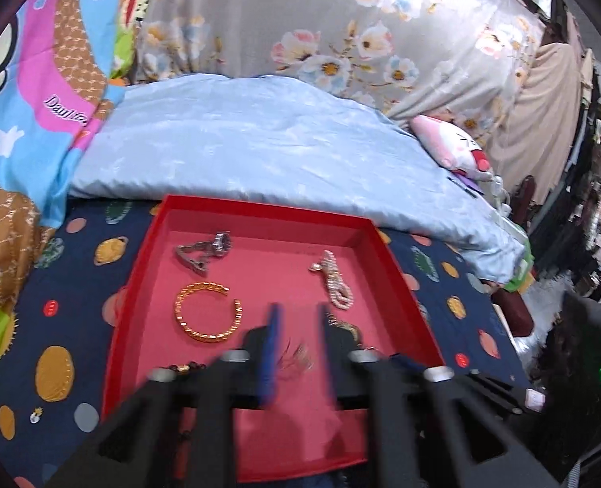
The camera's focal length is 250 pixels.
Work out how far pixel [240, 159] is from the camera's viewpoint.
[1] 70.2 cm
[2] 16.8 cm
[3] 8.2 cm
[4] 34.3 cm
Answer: 4
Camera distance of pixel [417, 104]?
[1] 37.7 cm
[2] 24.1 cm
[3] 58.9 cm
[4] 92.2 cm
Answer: 4
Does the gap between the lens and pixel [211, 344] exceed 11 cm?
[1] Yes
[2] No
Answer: 1
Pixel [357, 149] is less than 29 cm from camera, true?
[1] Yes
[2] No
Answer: 2
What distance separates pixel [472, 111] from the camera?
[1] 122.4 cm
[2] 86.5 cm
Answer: 2
